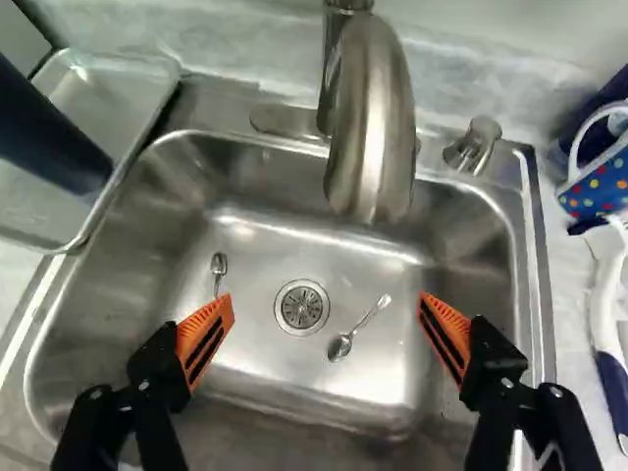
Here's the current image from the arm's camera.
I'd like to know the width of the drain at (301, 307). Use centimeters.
Somewhere near 11.2 cm.

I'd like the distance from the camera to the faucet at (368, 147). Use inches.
That's 4.5 in.

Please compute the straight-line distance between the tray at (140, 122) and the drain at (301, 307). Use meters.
That's roughly 0.416 m.

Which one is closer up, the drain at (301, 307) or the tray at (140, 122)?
The closer one is the tray.

